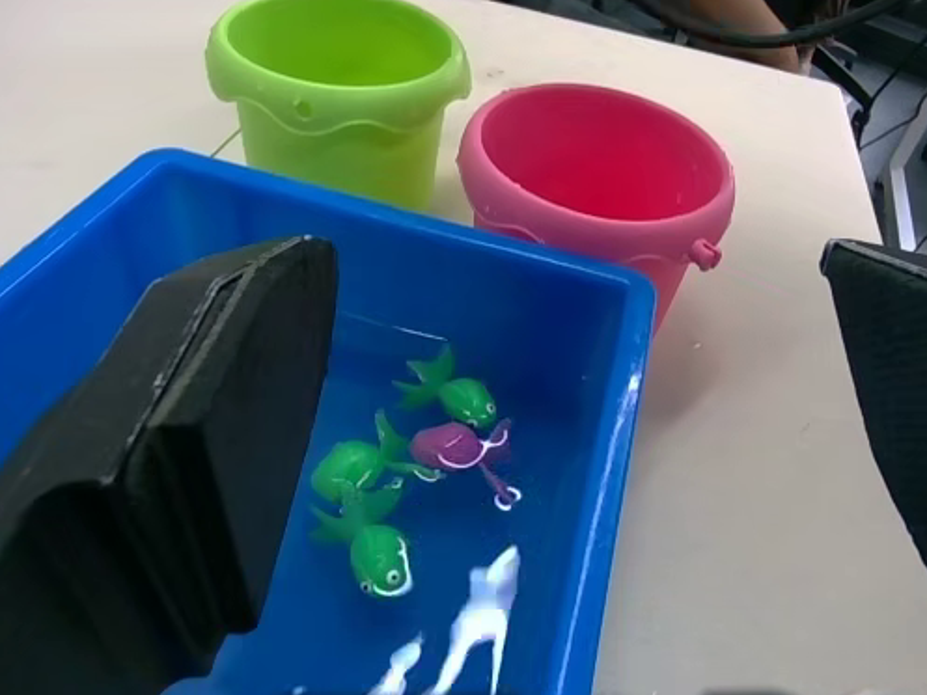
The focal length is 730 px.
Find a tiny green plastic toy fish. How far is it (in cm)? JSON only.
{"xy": [381, 567], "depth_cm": 20.9}
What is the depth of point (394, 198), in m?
0.34
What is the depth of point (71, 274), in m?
0.23
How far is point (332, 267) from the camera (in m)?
0.10
